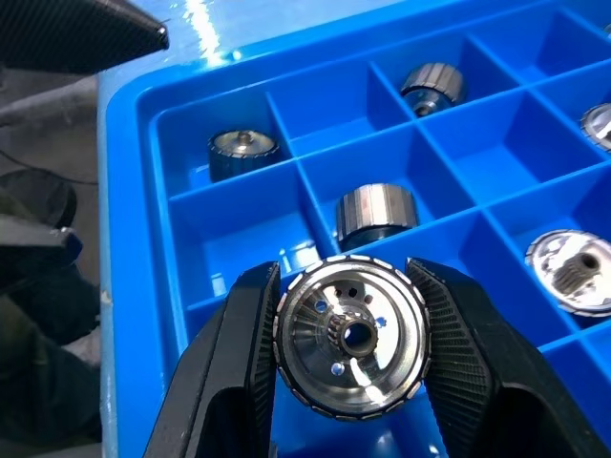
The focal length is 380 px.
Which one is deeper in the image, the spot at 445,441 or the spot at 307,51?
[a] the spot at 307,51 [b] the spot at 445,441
a
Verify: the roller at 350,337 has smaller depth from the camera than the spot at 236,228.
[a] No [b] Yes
b
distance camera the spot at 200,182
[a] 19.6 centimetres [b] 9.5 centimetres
a
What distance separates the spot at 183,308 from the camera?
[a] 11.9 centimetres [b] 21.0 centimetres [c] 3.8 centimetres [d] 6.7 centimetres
a
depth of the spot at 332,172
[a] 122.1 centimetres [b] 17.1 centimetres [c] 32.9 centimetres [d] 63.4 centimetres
b
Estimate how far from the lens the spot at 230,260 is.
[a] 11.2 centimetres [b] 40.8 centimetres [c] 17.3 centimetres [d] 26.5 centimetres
c
